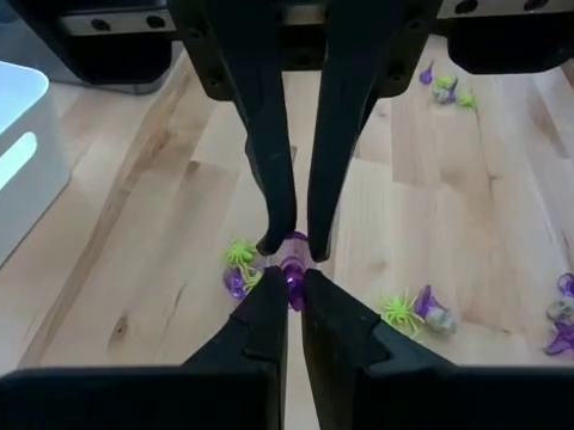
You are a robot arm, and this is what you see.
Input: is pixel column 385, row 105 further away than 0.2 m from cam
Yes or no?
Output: yes
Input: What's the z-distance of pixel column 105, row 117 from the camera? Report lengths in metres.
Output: 0.348 m
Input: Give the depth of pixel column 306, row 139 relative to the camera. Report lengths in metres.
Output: 0.365 m
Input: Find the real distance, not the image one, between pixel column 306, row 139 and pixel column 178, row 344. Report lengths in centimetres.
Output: 21.8 cm
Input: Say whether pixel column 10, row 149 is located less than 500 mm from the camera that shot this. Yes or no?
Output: yes
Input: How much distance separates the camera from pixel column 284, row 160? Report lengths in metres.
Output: 0.104 m
